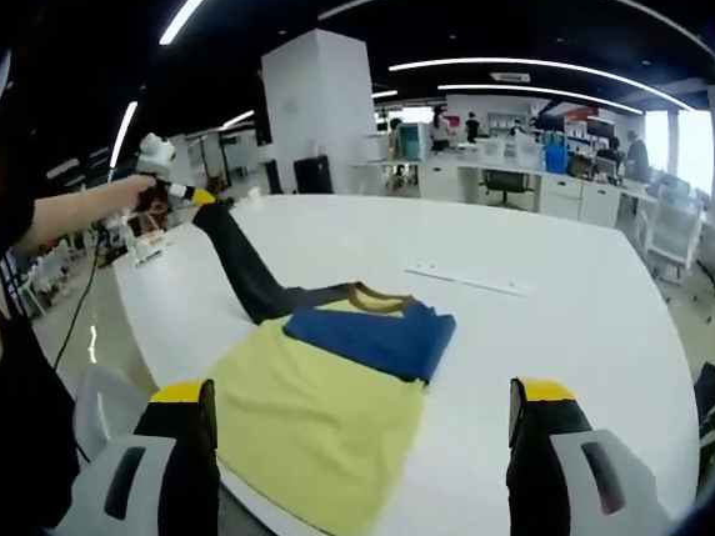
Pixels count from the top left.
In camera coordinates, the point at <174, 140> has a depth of 170.6 inches.
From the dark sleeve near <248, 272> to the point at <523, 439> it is 20.3 inches.
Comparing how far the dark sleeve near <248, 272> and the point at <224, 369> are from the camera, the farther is the dark sleeve near <248, 272>.
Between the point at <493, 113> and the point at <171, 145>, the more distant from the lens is the point at <493, 113>.
